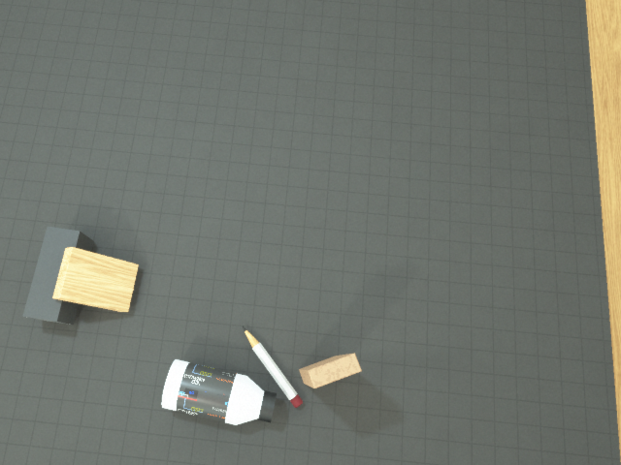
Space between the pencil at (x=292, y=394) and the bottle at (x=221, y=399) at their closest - 1.2 centimeters
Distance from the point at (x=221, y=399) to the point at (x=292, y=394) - 8.3 centimeters
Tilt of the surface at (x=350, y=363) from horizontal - 0°
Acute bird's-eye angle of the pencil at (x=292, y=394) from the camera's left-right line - 52°
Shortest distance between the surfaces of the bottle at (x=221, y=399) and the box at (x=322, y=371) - 3.1 centimeters
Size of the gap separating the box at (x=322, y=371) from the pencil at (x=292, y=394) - 1.2 centimeters
